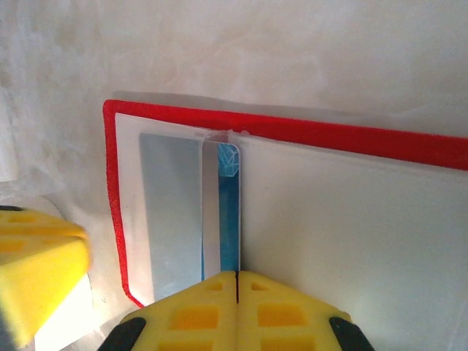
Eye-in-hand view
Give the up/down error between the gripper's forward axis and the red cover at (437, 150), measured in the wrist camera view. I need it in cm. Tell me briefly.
Looks like 5.2 cm up.

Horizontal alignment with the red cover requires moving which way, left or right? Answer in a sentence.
For the red cover, it's right.

